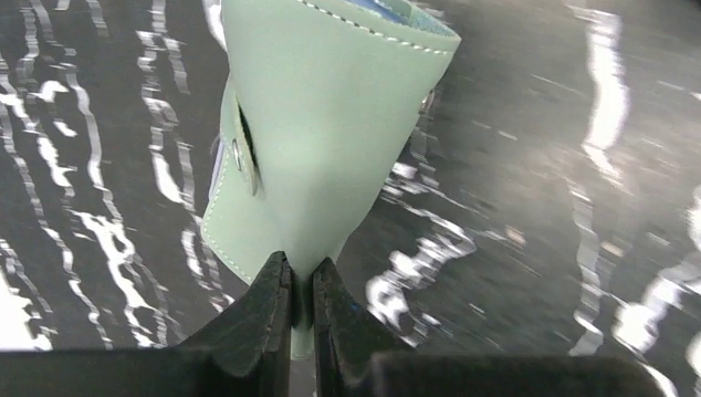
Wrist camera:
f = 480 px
lens-to-spot at pixel (182,19) distance - 21 cm.
true distance the spot at pixel (71,4) to the spot at pixel (558,361) - 26 cm.
range to the spot at pixel (581,324) - 22 cm.
depth at the spot at pixel (602,305) - 21 cm.
estimated 3D distance, the spot at pixel (581,324) to the spot at pixel (157,62) - 22 cm.
